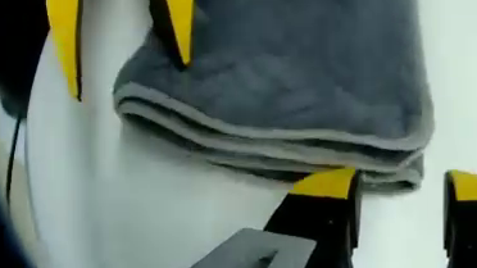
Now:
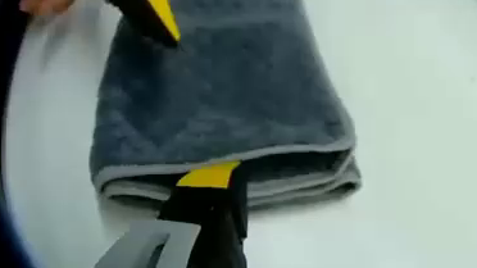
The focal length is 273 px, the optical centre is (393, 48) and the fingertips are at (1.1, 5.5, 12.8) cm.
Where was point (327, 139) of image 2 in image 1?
[397, 132]
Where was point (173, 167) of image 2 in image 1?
[205, 114]
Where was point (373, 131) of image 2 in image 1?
[452, 121]
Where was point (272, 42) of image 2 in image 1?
[367, 0]
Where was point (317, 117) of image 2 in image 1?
[394, 99]
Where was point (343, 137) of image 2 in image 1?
[415, 133]
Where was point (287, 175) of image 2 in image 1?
[338, 149]
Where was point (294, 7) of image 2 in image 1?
out of view
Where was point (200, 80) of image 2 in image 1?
[273, 24]
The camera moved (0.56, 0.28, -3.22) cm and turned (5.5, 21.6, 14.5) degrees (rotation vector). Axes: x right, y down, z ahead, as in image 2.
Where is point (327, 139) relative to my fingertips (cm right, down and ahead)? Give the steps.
Same point in image 1: (397, 132)
Lens distortion: too large to triangulate
Depth: about 16.3 cm
Right of the camera: about -4.2 cm
Down from the camera: about 5.8 cm
Offset = (right, down, depth) - fingertips = (-4.2, 5.8, 16.3) - (1.1, 5.5, 12.8) = (-5.3, 0.3, 3.5) cm
Would the fingertips close on that exact spot? no
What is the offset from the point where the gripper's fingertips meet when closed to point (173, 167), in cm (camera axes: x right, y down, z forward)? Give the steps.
Same point in image 1: (205, 114)
Lens distortion: too large to triangulate
Depth: about 8.9 cm
Right of the camera: about -10.5 cm
Down from the camera: about 5.7 cm
Offset = (right, down, depth) - fingertips = (-10.5, 5.7, 8.9) - (1.1, 5.5, 12.8) = (-11.6, 0.2, -3.9) cm
Would the fingertips close on that exact spot? no
